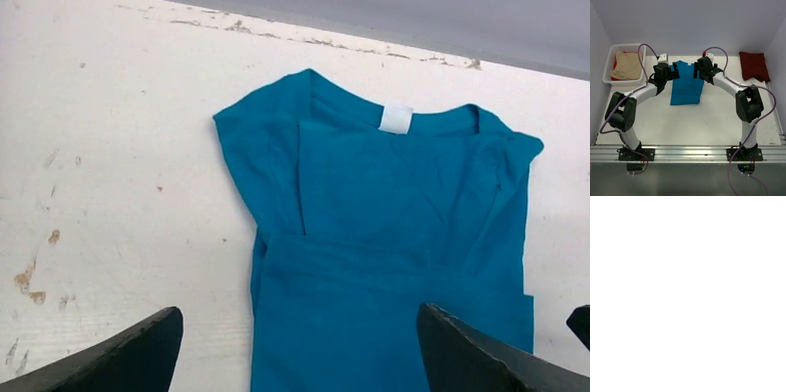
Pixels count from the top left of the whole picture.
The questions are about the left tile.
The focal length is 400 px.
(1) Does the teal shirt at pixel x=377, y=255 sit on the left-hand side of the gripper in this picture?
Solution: no
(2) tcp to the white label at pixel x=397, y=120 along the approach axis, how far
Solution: 232 millimetres
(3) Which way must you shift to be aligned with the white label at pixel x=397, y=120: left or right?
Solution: right
